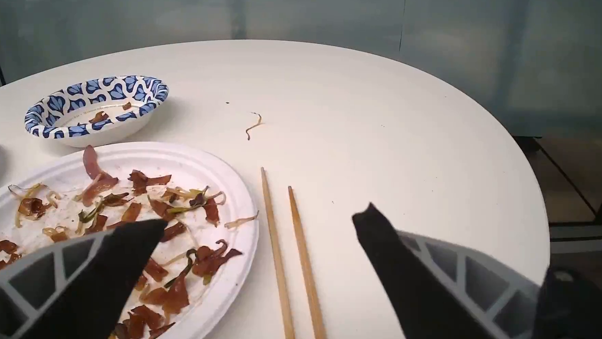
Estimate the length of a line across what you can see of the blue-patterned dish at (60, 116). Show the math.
Physical size ≈ 16.5 cm
Opposite edges: (24, 121), (162, 102)
Apparent size = √((162 - 24)² + (121 - 102)²) = 139 px
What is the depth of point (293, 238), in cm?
24.8
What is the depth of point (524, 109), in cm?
86.5
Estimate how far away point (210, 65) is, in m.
0.657
